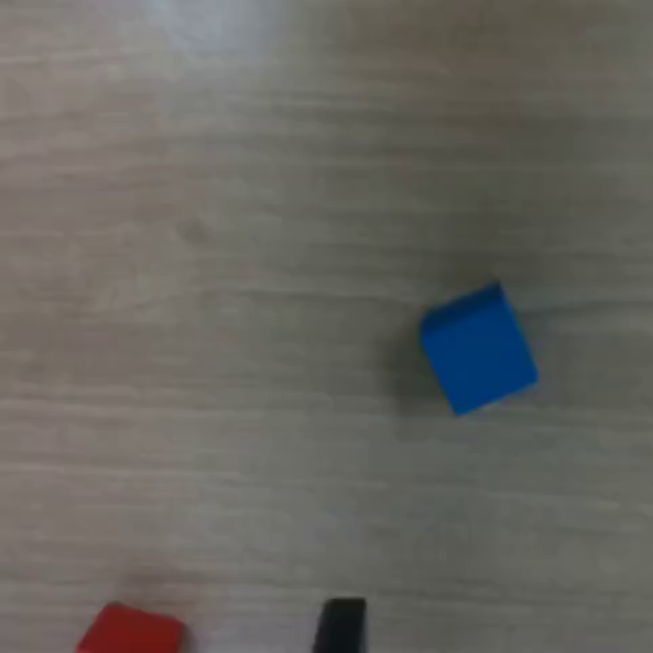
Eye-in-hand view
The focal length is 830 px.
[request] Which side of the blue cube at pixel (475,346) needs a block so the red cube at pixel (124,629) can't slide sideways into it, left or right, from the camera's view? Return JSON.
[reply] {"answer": "left"}
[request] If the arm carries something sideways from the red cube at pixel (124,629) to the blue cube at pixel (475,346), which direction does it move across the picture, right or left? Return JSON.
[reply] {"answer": "right"}
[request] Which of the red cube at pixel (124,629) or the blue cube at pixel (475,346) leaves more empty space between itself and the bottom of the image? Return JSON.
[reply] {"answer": "the blue cube"}
